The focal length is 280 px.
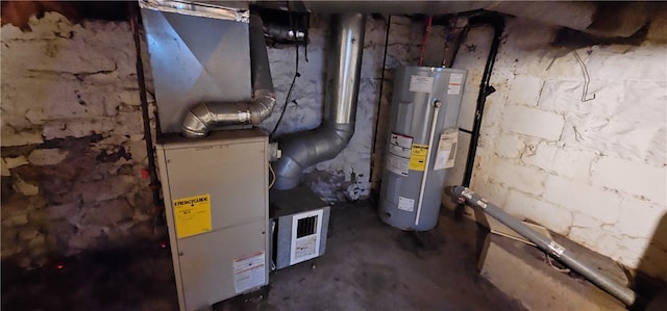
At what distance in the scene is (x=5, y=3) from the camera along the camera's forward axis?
1.19m

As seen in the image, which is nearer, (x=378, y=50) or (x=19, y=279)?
(x=19, y=279)

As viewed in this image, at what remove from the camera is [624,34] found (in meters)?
1.29

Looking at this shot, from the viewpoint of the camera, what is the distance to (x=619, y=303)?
51.4 inches

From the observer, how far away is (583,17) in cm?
122

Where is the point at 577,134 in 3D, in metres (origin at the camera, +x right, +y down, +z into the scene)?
(1.36, -0.12, 1.57)

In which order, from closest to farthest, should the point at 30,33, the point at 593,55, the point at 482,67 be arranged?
the point at 30,33 < the point at 593,55 < the point at 482,67

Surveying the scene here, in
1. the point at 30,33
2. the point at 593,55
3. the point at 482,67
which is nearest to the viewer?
the point at 30,33

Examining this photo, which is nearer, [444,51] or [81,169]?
[81,169]

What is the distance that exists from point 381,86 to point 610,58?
1292 mm

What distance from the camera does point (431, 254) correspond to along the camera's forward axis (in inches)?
72.6

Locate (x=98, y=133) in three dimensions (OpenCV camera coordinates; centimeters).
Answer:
(-123, -11, 148)

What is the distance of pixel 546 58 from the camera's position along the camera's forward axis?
65.5 inches

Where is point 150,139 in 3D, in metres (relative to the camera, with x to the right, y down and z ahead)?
(-1.02, -0.09, 1.59)

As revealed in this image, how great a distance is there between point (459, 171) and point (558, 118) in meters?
0.75

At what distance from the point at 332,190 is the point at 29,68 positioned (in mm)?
1855

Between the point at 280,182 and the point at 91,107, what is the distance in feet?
3.40

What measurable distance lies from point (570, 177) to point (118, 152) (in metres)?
2.54

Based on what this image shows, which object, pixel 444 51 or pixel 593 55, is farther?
pixel 444 51

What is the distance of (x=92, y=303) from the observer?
1.35m

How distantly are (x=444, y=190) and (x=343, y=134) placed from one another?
105 centimetres

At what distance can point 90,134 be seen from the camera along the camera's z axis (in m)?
1.46

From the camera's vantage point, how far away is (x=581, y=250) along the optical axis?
1575 mm
